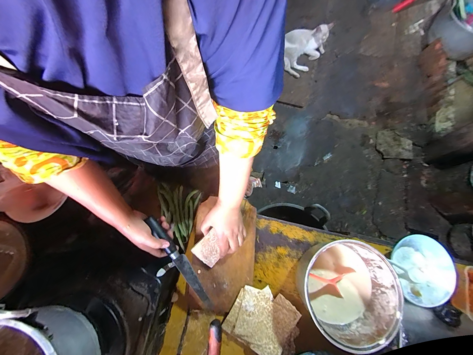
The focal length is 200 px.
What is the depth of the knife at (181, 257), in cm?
46.2
